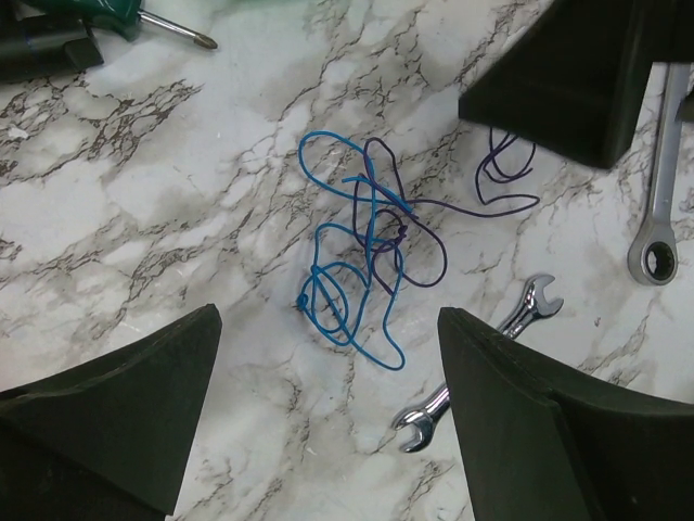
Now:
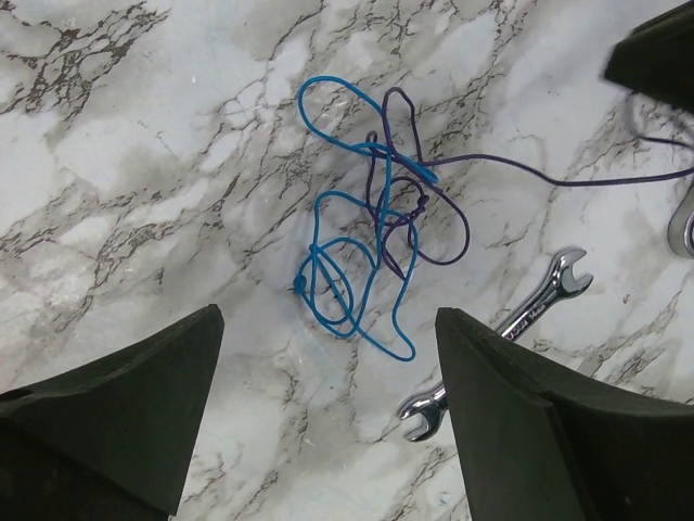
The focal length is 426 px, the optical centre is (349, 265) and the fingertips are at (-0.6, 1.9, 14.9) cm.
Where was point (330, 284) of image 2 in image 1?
[328, 303]
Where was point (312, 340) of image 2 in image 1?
[314, 353]
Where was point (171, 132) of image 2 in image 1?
[199, 175]
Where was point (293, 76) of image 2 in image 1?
[297, 133]
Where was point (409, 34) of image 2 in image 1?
[390, 101]
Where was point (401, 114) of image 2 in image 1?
[385, 162]
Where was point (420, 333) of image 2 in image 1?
[409, 349]
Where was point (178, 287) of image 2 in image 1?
[198, 302]
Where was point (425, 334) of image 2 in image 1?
[414, 350]
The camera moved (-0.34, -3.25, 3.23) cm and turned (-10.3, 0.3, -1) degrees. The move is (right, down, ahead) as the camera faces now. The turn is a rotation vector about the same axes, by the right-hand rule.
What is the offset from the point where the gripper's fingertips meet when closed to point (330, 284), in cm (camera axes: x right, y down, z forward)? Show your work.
Match in image 1: (328, 303)
Lens distortion: small
Corrected for the turn = (328, 303) rotated by (10.3, -0.3, 1) degrees = (326, 226)
Parallax in y = 226 − 284 = -58 px
Pixels from centre = 226 − 265 = -39 px
Depth = (focal length × move down − pixels from centre × move ahead) / parallax = (426 × (-3.25) − (-39) × 3.23) / (-58) = (-1384.5 − (-125.97)) / (-58) = -1258.53 / (-58) = 21.7 cm
Right of the camera = (x − centre x) × depth / focal length = (330 − 349) × 21.7 / 426 = -1.0 cm
Down from the camera = (y − centre y) × depth / focal length = (284 − 265) × 21.7 / 426 = 1.0 cm
From the fingertips = (right, down, depth) − fingertips = (-1.0, 1.0, 21.7) − (-0.6, 1.9, 14.9) = (-0.4, -0.9, 6.8) cm
Would closing now pinch that exact spot? no
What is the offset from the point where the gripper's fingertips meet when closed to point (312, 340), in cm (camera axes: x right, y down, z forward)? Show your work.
Match in image 1: (314, 353)
Lens distortion: small
Corrected for the turn = (314, 353) rotated by (10.3, -0.3, 1) degrees = (312, 275)
Parallax in y = 275 − 340 = -65 px
Pixels from centre = 275 − 265 = 10 px
Depth = (focal length × move down − pixels from centre × move ahead) / parallax = (426 × (-3.25) − 10 × 3.23) / (-65) = (-1384.5 − 32.3) / (-65) = -1416.8 / (-65) = 21.8 cm
Right of the camera = (x − centre x) × depth / focal length = (312 − 349) × 21.8 / 426 = -1.9 cm
Down from the camera = (y − centre y) × depth / focal length = (340 − 265) × 21.8 / 426 = 3.8 cm
From the fingertips = (right, down, depth) − fingertips = (-1.9, 3.8, 21.8) − (-0.6, 1.9, 14.9) = (-1.3, 1.9, 6.9) cm
Would closing now pinch that exact spot? no
